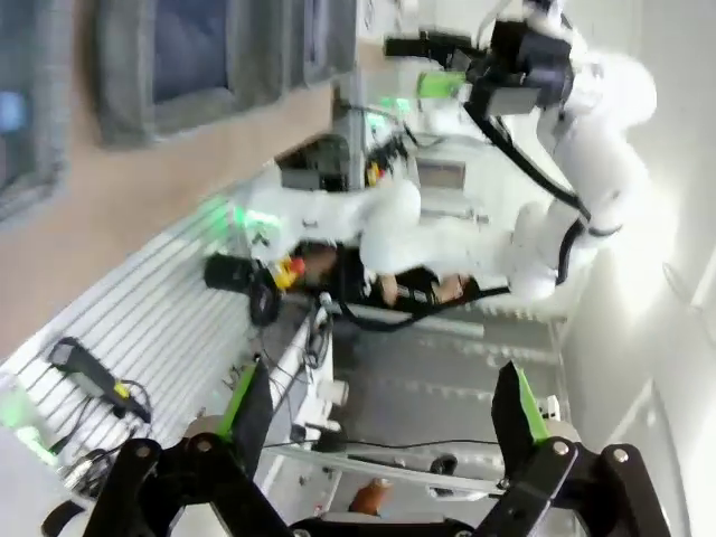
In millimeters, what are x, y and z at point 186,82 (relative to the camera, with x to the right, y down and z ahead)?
(-220, -240, 435)

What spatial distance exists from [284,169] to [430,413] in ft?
7.081

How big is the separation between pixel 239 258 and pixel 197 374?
27.3cm

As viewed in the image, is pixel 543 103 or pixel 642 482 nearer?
pixel 642 482

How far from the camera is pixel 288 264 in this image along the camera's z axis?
1.061 m

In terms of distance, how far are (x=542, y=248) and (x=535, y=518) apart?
65.1 centimetres

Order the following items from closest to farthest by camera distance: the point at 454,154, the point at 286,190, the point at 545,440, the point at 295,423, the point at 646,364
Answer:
the point at 545,440 < the point at 286,190 < the point at 295,423 < the point at 646,364 < the point at 454,154

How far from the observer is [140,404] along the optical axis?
0.609 meters

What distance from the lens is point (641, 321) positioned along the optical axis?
7.199 feet

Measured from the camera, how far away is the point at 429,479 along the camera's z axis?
714mm

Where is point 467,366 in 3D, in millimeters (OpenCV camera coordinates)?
(923, 813, 3439)

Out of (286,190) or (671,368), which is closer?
(286,190)

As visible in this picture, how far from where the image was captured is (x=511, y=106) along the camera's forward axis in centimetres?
31.4

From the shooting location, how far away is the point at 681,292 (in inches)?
67.84

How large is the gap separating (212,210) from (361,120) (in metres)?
1.203

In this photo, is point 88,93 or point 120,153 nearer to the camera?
point 88,93

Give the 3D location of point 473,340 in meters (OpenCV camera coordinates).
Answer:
(1.047, 0.625, 3.688)

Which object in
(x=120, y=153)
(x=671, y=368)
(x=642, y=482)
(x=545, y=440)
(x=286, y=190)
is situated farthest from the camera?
(x=671, y=368)

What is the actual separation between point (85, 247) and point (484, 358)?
3533 mm

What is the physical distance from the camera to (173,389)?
0.743m

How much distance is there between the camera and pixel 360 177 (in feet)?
6.434

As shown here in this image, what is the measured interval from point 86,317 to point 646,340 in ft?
8.951

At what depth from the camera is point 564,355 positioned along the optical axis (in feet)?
11.476
